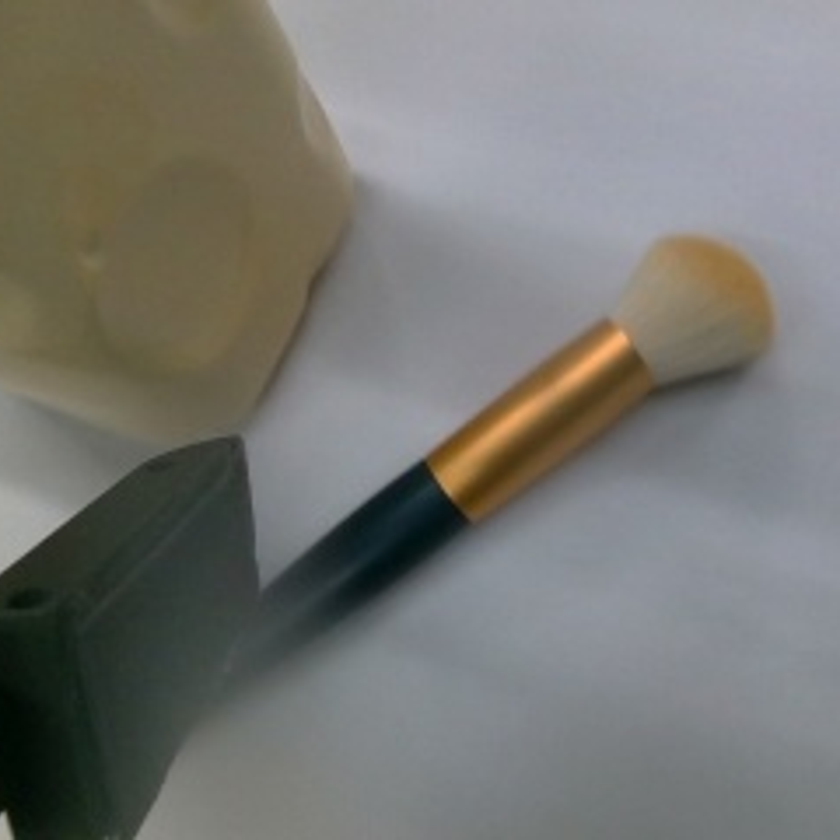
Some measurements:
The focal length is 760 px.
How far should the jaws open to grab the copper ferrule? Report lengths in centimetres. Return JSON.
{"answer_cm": 1.7}
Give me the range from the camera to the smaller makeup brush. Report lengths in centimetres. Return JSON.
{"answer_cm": 14.6}
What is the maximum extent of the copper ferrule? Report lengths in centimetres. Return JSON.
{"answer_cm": 4.5}
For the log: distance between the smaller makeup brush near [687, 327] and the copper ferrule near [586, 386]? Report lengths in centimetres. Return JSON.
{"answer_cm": 2.3}
